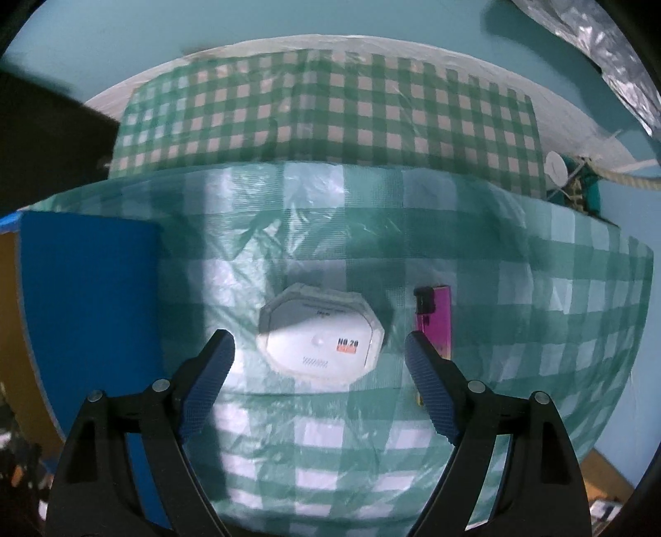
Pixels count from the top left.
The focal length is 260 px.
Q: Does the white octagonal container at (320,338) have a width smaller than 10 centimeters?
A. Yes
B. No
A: A.
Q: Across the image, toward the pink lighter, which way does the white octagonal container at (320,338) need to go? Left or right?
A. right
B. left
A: A.
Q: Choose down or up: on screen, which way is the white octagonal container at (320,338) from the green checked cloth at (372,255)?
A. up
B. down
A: B.
